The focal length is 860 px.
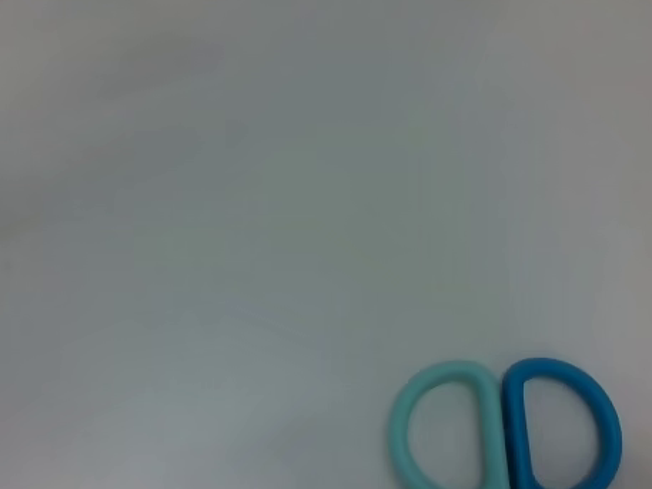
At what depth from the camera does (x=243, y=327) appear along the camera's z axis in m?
0.21

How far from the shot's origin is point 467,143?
0.760ft

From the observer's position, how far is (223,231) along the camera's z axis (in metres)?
0.22

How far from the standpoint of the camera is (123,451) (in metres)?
0.20

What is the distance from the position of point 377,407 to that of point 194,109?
3.68 inches

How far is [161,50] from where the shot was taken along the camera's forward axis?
0.24m

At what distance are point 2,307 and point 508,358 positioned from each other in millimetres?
125

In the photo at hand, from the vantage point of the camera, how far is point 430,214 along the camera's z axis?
22.4 centimetres

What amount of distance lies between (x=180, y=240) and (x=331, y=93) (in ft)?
0.19

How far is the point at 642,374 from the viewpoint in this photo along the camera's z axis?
0.21 m

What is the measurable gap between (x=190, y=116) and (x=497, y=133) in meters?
0.08

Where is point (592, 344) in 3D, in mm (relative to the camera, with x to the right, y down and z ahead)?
(66, 25, 213)

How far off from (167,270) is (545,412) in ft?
0.33

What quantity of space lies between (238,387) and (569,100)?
118 millimetres

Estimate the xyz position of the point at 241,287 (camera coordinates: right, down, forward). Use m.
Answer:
(-0.021, 0.011, 0.216)

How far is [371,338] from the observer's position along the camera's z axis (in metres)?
0.21

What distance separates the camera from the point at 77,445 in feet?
0.66

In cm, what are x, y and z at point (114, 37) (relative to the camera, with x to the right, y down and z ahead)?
(-5.8, -5.7, 24.1)
